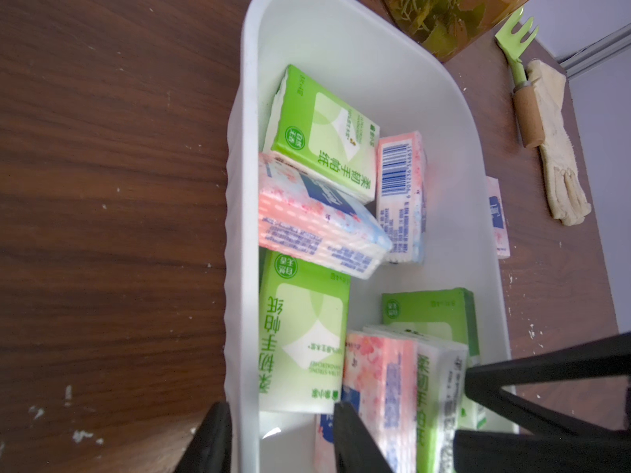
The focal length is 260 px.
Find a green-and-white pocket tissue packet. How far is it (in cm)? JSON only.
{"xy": [321, 136], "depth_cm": 15.7}
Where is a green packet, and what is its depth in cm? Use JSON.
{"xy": [303, 291], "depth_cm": 13.5}
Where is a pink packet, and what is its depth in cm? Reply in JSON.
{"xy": [379, 388], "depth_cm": 12.7}
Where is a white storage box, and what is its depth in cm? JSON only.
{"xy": [329, 36], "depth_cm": 14.1}
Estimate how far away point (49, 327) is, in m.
0.11
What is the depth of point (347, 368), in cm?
14.1
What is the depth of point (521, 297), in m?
0.32
